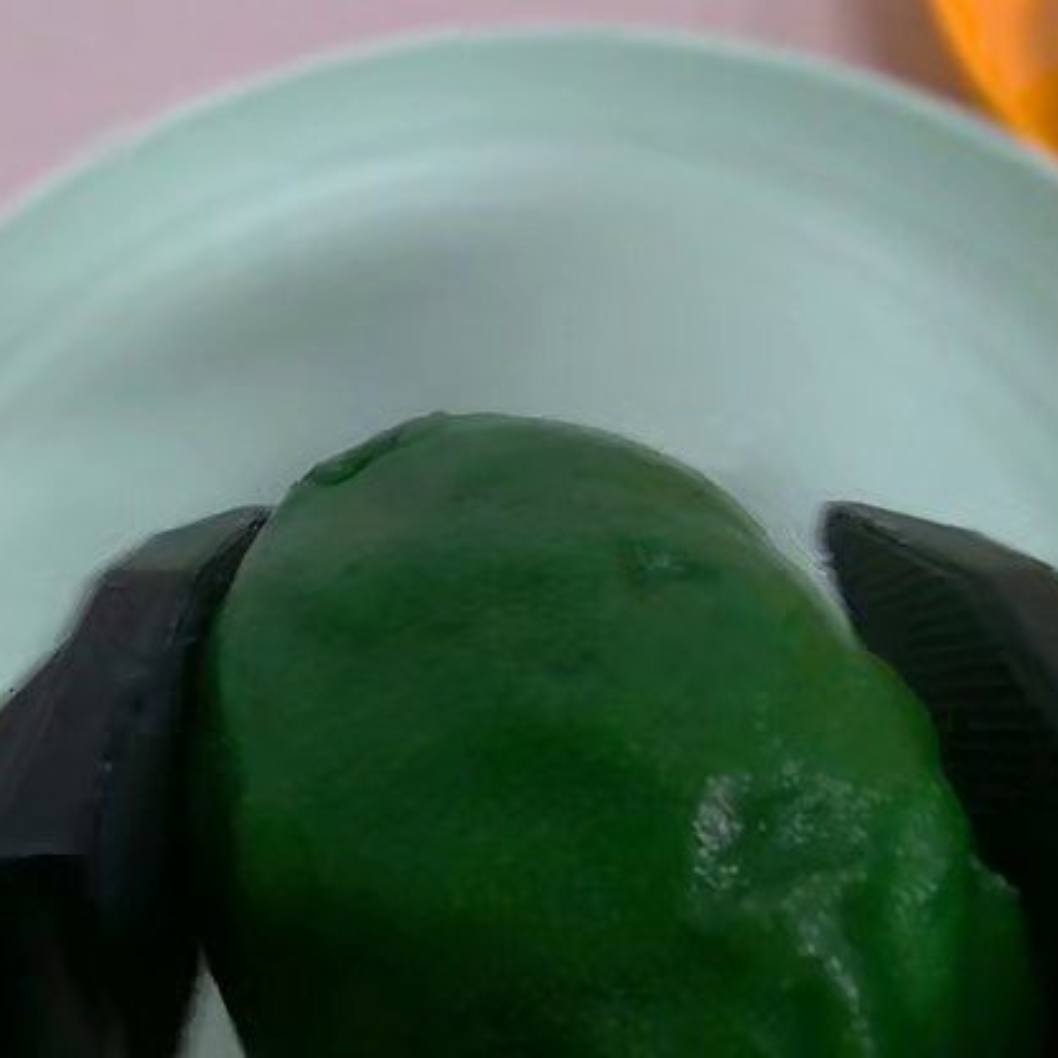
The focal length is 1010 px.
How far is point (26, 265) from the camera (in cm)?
15.2
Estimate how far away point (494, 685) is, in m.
0.062
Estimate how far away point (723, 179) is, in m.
0.155
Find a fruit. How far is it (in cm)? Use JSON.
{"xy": [558, 784], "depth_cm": 5.8}
